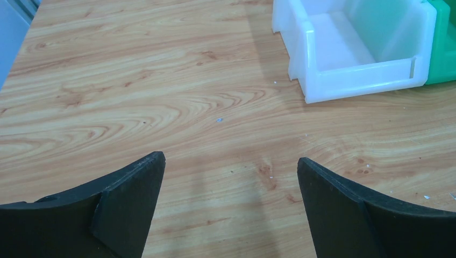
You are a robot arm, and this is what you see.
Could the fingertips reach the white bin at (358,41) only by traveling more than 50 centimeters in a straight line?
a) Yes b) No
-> b
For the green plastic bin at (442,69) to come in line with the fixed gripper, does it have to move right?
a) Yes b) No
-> b
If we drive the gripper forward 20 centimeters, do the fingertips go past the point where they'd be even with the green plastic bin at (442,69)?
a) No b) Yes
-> b
